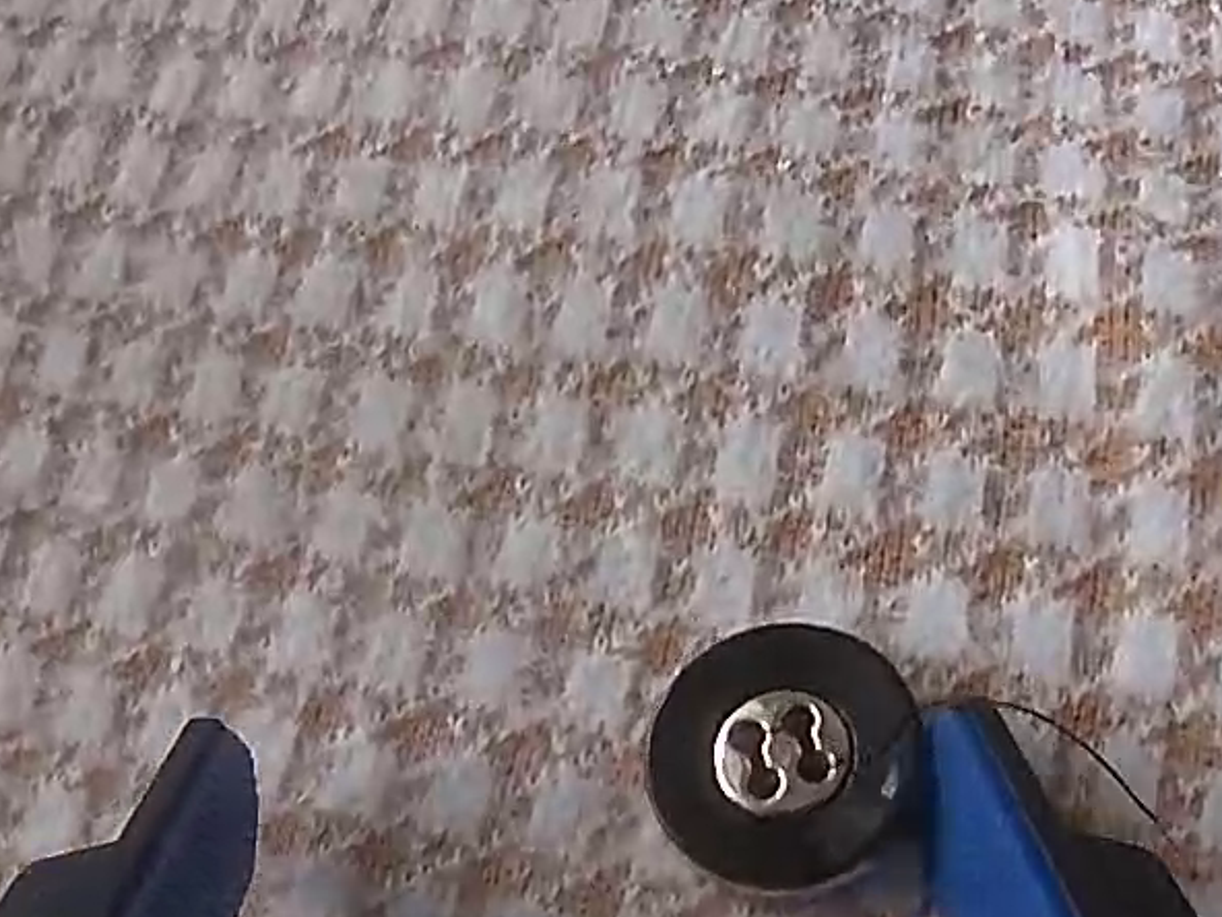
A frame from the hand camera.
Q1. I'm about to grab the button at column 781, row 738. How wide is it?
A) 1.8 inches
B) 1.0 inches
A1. B

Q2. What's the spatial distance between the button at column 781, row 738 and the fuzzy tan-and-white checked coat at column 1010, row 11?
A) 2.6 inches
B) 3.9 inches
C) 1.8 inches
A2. B

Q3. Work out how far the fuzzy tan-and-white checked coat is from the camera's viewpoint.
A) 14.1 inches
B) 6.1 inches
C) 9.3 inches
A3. B

